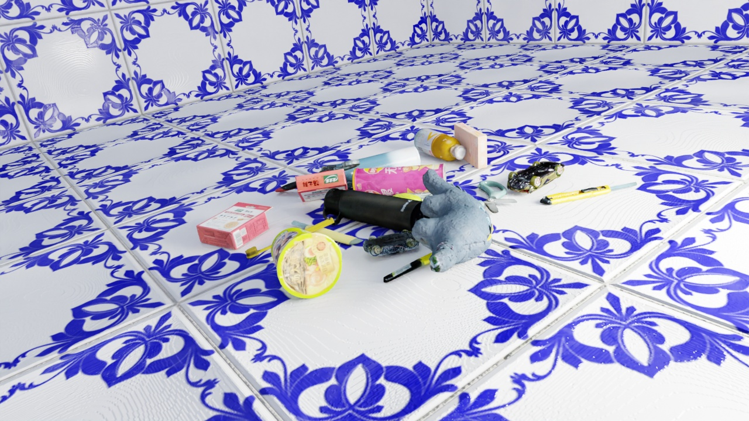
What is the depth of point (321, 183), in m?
1.22
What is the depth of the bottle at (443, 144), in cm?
144.6
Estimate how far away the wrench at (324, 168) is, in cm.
129.9
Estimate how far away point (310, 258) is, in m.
0.88
